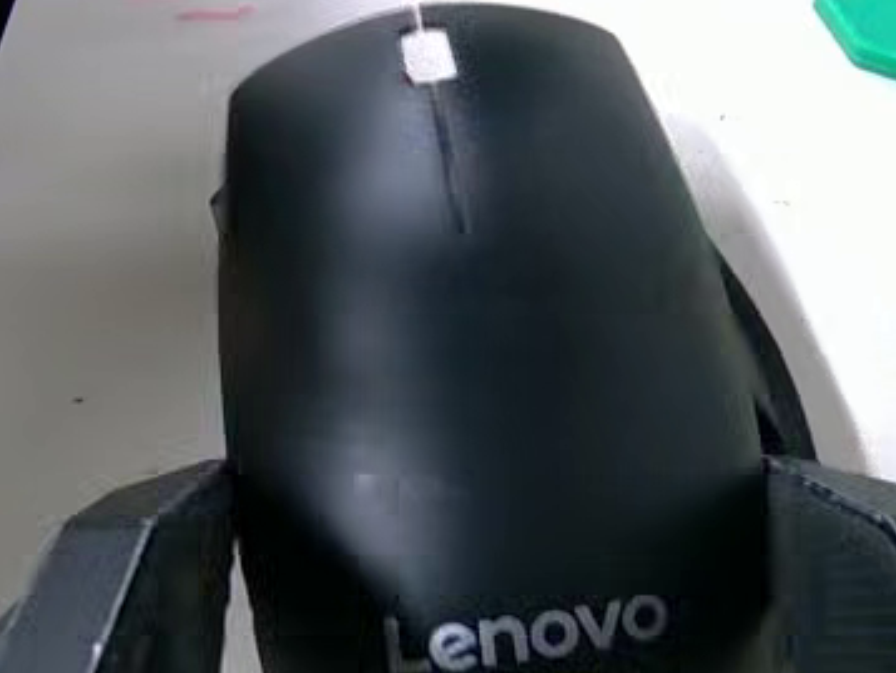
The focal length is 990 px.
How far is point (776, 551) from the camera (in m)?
0.102
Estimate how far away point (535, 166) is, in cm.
11.9
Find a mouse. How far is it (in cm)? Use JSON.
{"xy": [495, 433], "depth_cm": 9.9}
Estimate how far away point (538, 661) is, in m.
0.093
